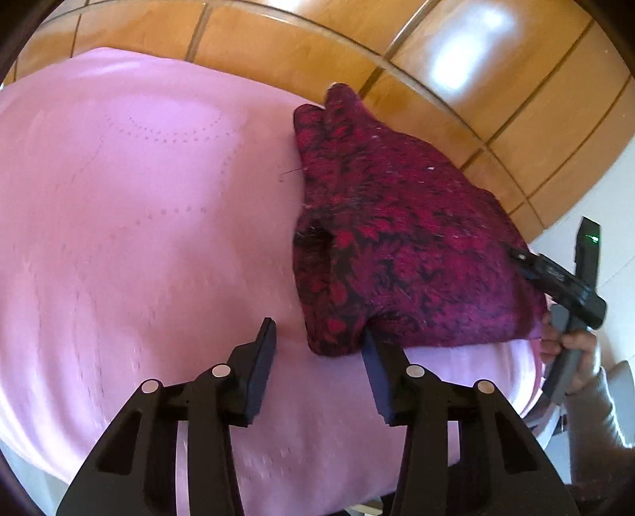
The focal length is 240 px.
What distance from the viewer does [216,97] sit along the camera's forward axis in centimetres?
24.4

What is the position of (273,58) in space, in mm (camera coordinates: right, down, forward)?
(-85, -427, 368)

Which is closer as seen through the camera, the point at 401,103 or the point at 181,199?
the point at 181,199

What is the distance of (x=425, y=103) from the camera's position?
451mm

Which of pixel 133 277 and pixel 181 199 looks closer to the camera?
pixel 133 277

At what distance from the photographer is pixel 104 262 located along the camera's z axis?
10.0 cm

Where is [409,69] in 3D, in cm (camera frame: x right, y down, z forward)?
(21.4, -43.5, 38.6)

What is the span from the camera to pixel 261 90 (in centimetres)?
33.1

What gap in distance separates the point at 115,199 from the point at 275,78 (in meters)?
0.458

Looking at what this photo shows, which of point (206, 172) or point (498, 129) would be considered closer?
point (206, 172)

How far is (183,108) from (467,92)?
2.033 ft

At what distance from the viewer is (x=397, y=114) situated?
484 mm

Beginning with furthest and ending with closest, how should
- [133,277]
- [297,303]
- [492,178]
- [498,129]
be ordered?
[492,178]
[498,129]
[297,303]
[133,277]

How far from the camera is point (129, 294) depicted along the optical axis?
10.1cm

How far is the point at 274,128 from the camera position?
24.7 cm

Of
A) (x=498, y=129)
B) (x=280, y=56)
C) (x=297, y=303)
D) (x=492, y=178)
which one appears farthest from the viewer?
(x=492, y=178)

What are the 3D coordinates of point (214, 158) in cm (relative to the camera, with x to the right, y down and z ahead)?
(-8.4, -8.9, 18.1)

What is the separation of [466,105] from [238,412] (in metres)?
0.715

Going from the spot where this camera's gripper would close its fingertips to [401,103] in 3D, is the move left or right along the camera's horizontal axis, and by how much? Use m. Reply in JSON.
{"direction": "right", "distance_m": 0.206}

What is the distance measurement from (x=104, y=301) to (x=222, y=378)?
83 millimetres

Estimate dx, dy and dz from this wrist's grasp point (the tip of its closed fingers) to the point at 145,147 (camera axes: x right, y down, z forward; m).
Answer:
(-0.144, -0.135, 0.023)

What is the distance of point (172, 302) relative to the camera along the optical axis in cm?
11.2

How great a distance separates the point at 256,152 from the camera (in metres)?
0.209

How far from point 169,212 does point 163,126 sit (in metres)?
0.116

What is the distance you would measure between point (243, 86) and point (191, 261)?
1.136 feet

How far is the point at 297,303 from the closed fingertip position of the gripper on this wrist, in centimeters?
2.2

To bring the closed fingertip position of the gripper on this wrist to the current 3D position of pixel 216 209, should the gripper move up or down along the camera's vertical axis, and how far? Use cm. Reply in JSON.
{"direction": "up", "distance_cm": 7.2}
